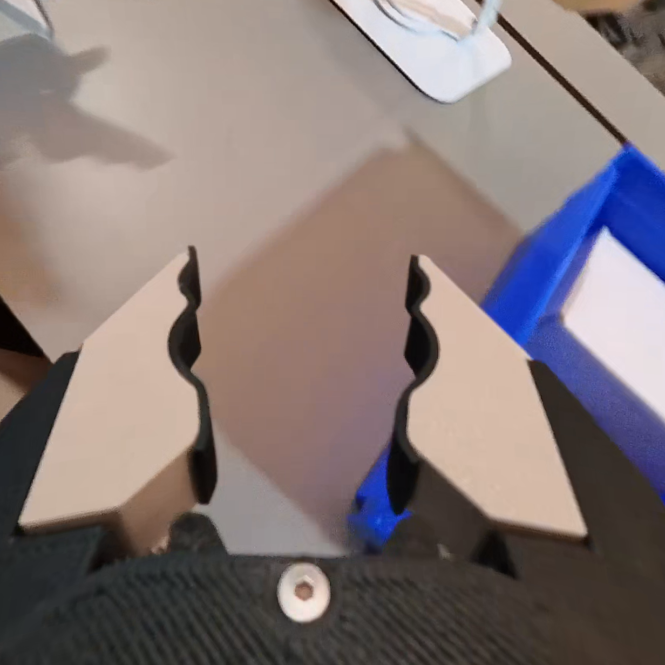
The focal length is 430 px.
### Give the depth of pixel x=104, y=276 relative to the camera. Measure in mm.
238

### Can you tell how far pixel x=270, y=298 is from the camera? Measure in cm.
27.3

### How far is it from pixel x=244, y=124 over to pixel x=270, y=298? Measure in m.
0.141

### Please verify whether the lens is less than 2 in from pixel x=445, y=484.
nope

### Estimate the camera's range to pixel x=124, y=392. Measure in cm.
8.0

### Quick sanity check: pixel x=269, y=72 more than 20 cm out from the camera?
yep

